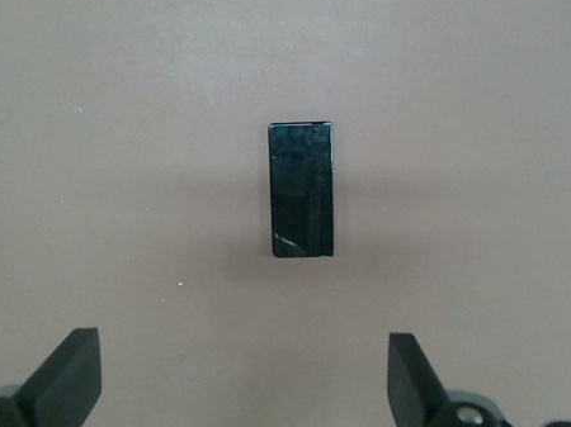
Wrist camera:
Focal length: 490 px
the phone side relative to gripper (left/right) = right
gripper approach offset of the phone = 398 mm
